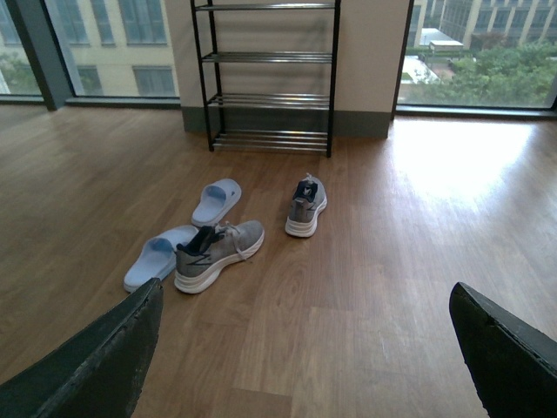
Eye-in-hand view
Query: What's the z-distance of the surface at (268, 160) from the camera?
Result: 1.419 metres
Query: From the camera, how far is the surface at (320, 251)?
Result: 0.918 metres
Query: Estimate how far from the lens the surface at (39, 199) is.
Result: 1.167 metres
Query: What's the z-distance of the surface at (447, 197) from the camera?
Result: 1.151 metres
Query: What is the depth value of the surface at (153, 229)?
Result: 1.018 metres
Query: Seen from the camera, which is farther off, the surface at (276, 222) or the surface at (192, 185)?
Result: The surface at (192, 185)
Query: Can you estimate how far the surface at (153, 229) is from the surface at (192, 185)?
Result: 0.278 metres
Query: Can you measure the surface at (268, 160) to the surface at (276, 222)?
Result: 0.454 metres
